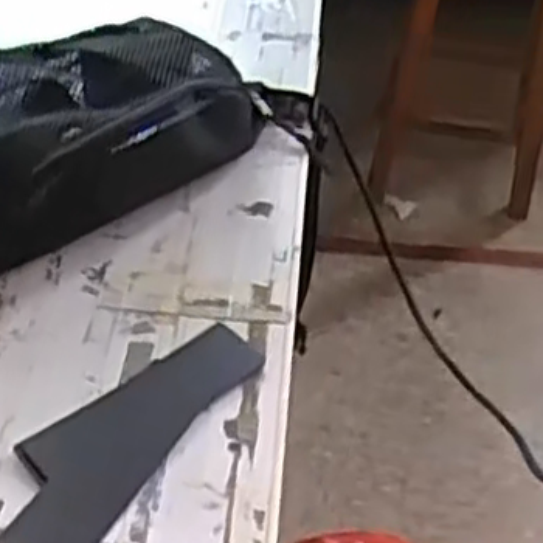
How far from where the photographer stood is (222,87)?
722mm

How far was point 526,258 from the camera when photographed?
1796 millimetres

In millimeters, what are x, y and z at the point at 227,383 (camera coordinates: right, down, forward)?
(-27, 68, 612)

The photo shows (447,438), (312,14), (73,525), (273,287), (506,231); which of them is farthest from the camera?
(506,231)

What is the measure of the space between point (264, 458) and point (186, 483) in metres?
0.049

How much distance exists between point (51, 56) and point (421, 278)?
110.8 centimetres

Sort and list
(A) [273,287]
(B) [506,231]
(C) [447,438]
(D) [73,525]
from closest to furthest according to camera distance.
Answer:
(D) [73,525], (A) [273,287], (C) [447,438], (B) [506,231]

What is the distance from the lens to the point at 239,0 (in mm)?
918

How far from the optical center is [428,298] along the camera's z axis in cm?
169.8

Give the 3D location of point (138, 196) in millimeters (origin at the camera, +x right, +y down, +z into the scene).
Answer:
(-94, -53, 710)

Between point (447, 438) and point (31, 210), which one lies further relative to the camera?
point (447, 438)

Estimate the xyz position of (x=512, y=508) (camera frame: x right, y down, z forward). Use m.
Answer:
(0.357, 0.352, 1.526)

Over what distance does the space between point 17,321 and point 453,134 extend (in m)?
1.267

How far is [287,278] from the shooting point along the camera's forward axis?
67.2cm

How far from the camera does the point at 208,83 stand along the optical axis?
711mm

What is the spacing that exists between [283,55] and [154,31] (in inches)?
6.38

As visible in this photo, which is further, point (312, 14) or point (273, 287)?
point (312, 14)

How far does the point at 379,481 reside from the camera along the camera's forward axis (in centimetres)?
150.3

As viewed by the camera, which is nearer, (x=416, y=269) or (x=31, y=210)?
(x=31, y=210)

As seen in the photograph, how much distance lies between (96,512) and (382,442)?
3.483 ft

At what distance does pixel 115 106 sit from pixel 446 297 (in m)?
1.106

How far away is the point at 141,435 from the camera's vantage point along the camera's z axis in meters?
0.585

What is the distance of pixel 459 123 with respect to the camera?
5.830ft
